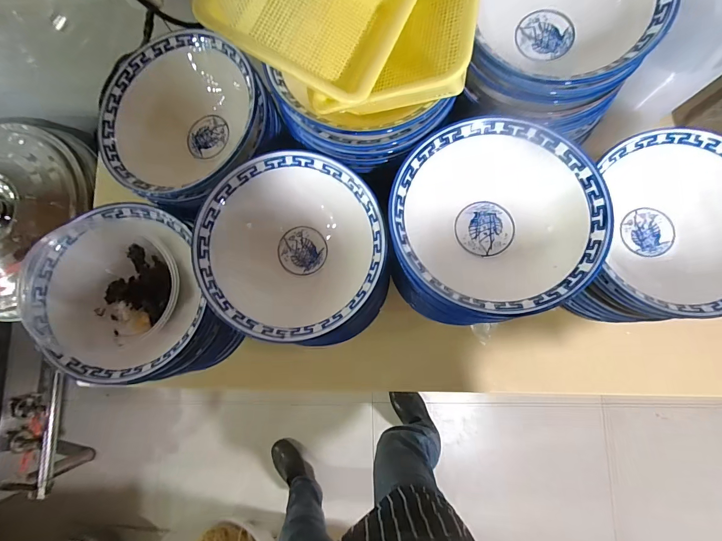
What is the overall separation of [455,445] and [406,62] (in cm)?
125.0

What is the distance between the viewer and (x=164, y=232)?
42.6cm

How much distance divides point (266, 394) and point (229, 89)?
1339mm

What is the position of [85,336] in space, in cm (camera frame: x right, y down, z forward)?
(-31.4, 7.5, 41.1)

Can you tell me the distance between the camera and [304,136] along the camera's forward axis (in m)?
0.38

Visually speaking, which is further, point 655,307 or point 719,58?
point 719,58

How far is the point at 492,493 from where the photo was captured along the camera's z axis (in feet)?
4.09

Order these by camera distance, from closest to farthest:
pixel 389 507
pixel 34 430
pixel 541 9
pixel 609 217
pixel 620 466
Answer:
pixel 609 217, pixel 541 9, pixel 389 507, pixel 34 430, pixel 620 466

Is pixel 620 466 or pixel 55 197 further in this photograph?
pixel 620 466

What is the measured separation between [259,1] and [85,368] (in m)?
0.42

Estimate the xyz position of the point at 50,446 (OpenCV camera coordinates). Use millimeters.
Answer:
(-865, 492, 1005)

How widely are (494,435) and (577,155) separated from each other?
3.935ft

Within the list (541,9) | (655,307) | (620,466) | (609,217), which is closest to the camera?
(609,217)

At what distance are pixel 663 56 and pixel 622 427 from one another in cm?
126.5

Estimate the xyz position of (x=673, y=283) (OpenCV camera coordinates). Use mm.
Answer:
(336, 14, 389)

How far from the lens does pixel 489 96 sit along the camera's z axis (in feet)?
1.30

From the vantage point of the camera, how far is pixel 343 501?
4.017ft

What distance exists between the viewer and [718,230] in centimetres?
39.3

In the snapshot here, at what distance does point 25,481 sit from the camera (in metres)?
1.01

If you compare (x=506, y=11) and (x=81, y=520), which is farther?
(x=81, y=520)

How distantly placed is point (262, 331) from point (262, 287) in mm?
61

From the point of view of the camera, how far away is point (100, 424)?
1354mm

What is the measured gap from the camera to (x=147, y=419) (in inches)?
48.33
